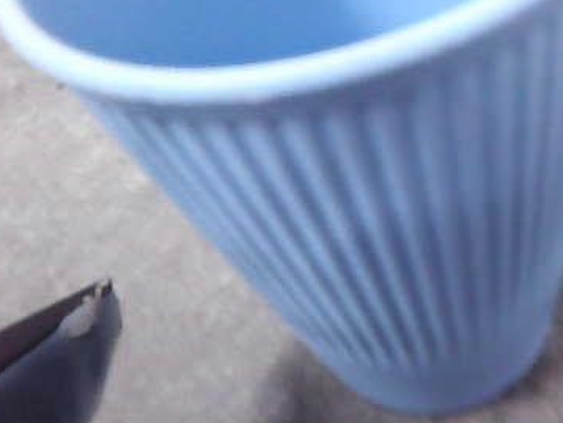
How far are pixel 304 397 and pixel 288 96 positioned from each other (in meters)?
0.110

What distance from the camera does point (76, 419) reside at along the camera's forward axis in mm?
121

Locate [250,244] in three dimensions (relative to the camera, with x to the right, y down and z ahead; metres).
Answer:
(-0.004, 0.004, 0.093)

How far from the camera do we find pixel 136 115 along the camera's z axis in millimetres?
74

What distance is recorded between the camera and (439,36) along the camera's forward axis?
61mm

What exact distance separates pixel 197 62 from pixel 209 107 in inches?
2.49

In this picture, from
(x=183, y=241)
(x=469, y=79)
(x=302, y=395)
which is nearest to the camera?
(x=469, y=79)

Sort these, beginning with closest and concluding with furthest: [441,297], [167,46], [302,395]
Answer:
[441,297] < [167,46] < [302,395]

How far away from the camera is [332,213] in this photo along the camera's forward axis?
8.0 cm

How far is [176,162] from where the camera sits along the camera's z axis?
0.263ft

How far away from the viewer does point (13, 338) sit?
4.32 inches

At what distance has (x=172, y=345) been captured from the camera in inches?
7.10

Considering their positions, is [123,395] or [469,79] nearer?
[469,79]

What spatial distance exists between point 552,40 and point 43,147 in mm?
204

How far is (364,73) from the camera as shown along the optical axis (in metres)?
0.062

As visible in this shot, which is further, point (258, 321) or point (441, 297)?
point (258, 321)

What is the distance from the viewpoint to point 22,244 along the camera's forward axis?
0.217 m

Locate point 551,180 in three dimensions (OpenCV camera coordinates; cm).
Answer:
(3.5, -0.4, 8.9)

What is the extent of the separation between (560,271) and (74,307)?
0.086m

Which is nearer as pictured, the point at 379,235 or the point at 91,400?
the point at 379,235

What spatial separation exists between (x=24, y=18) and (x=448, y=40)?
4.9 cm

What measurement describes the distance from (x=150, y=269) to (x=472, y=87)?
0.472ft

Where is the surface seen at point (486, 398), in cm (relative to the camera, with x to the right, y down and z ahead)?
(4.2, 3.8, 14.3)
